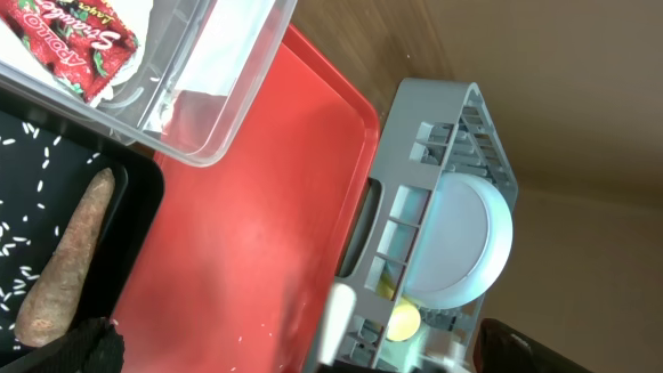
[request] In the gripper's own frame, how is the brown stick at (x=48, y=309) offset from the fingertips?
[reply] Left: 16.1cm, down: 9.2cm and forward: 11.2cm.
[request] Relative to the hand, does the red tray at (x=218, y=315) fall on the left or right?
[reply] Left.
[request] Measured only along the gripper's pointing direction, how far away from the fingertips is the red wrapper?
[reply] Approx. 16.6cm.
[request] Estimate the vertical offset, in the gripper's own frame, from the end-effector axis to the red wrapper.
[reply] Up: 6.9cm.
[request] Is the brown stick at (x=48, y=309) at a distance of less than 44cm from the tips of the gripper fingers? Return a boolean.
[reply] True
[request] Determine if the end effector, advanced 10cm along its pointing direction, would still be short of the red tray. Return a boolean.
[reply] True
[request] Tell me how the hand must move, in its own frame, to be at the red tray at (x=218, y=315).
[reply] Left: 8.3cm, down: 19.8cm and forward: 22.4cm.
